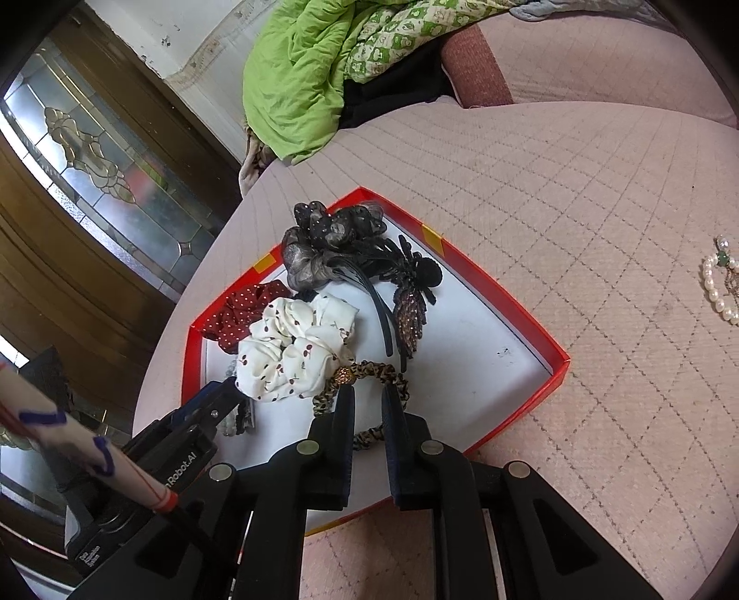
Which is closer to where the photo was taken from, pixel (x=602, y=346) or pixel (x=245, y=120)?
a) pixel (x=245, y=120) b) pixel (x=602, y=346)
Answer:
b
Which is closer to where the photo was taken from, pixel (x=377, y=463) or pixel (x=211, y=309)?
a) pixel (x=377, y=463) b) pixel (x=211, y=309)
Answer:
a
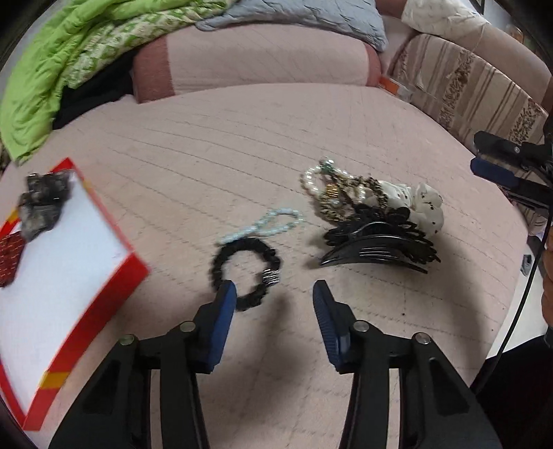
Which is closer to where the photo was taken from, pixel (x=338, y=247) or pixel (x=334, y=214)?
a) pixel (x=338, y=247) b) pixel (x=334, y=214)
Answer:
a
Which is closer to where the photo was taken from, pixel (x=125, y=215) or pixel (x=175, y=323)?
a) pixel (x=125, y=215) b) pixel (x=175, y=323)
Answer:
b
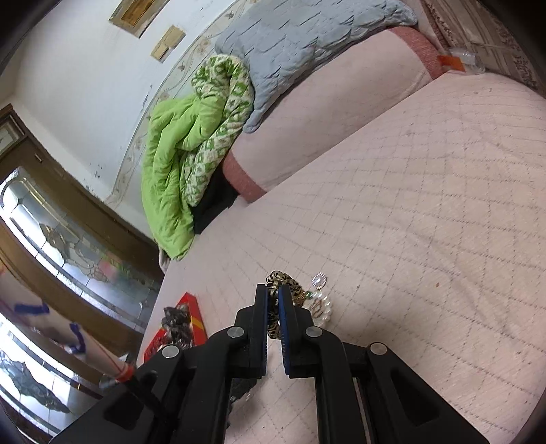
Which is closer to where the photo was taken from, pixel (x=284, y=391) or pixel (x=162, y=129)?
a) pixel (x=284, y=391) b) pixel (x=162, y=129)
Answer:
a
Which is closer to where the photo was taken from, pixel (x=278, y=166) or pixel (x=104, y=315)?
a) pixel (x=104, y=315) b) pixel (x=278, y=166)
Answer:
b
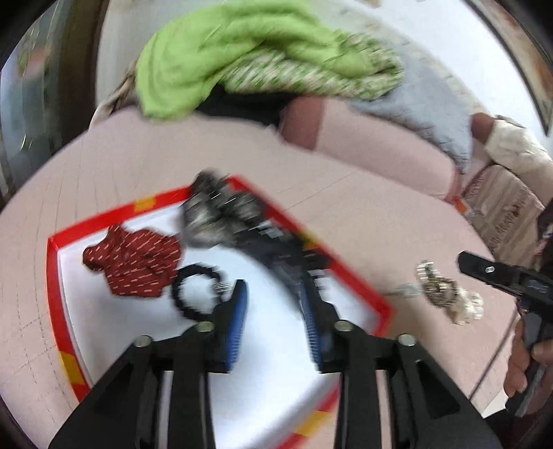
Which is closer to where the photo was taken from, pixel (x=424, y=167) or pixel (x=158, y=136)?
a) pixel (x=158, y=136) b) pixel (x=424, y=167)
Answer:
a
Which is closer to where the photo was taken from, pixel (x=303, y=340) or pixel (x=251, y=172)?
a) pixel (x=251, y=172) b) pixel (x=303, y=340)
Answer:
b
